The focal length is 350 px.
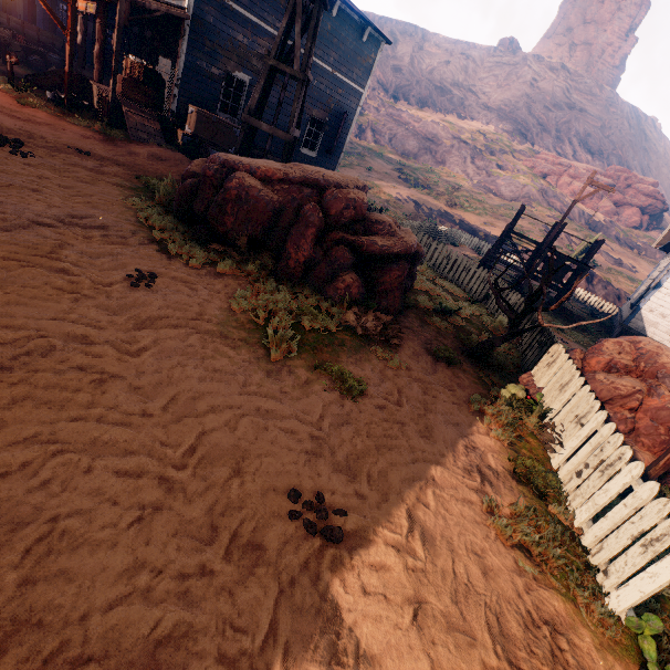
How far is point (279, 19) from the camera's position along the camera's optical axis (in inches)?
515

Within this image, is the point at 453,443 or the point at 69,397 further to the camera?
the point at 453,443

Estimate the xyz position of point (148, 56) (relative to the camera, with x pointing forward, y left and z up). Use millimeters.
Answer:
(14341, 7439, 11096)

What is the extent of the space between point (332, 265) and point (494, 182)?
46.2 metres

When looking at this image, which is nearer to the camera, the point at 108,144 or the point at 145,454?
the point at 145,454

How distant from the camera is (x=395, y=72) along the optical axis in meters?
63.3

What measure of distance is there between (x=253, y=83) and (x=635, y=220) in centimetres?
5176

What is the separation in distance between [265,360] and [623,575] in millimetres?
4071

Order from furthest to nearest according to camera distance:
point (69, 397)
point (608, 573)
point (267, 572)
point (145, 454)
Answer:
point (608, 573)
point (69, 397)
point (145, 454)
point (267, 572)

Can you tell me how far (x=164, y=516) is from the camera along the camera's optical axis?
2370 mm

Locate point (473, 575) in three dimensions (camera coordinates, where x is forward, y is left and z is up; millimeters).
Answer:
(2874, -1141, -1979)

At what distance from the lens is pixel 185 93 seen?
12757 millimetres

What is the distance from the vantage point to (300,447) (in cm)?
335

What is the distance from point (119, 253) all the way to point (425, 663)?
5.76 meters

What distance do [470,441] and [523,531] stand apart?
120 centimetres

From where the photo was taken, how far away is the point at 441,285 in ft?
39.1

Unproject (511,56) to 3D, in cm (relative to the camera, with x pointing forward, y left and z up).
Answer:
(6524, -3247, 5114)

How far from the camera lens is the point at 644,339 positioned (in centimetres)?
635

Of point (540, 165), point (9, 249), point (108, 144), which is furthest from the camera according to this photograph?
point (540, 165)

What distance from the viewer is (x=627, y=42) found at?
216 ft

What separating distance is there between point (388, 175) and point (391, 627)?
1667 inches

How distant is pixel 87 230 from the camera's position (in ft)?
17.8

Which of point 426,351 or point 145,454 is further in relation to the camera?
point 426,351
